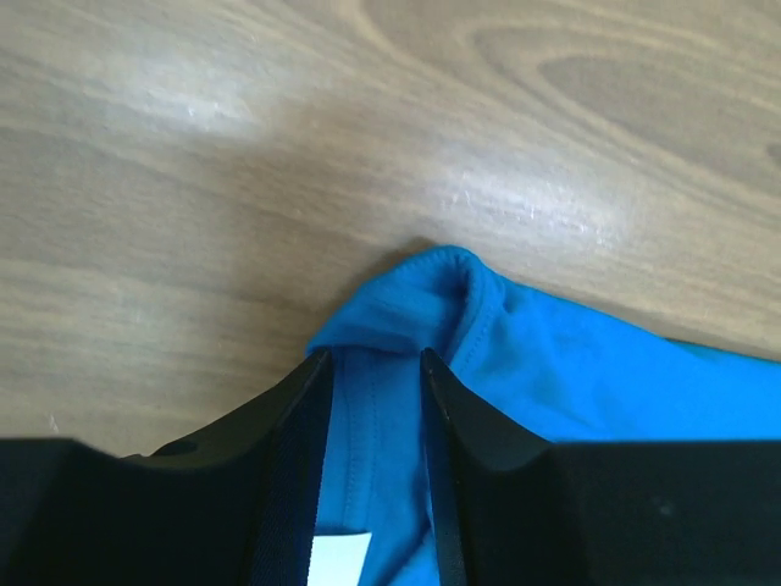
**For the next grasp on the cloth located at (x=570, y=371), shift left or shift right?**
right

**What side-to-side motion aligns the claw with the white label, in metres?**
left: 0.013

